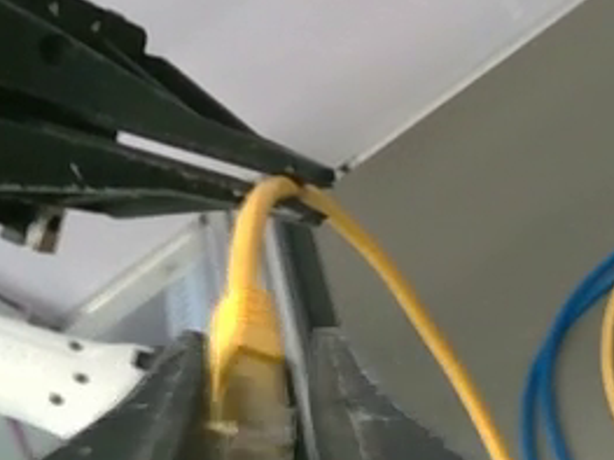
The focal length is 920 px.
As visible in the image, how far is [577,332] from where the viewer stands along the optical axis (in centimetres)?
57.6

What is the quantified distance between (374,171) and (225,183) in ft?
1.766

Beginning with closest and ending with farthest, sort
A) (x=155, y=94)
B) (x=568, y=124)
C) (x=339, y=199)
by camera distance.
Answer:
(x=155, y=94)
(x=568, y=124)
(x=339, y=199)

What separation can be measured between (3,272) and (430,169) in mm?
442

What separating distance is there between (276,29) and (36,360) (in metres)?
0.364

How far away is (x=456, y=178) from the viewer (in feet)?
2.330

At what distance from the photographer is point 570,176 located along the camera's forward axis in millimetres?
640

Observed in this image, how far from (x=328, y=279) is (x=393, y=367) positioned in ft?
0.387

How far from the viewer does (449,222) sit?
692 millimetres

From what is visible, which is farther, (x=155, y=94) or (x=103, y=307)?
(x=103, y=307)

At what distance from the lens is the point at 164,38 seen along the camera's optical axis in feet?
2.500

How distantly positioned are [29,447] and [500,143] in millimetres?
524

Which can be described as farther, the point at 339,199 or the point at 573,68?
the point at 339,199

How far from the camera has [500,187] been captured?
26.56 inches

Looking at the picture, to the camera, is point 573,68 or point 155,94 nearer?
point 155,94

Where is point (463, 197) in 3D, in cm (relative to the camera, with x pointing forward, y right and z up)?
(69.5, 11.8, 2.5)

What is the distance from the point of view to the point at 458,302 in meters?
0.648

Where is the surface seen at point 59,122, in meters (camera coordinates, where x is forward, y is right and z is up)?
(0.232, -0.063, 0.027)

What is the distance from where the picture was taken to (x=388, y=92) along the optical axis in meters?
0.838

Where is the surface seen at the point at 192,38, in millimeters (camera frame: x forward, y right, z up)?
(767, -96, 161)

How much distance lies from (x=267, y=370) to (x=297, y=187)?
10.2 cm

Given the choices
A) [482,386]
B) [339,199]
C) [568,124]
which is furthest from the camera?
[339,199]

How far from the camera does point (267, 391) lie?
0.145 m
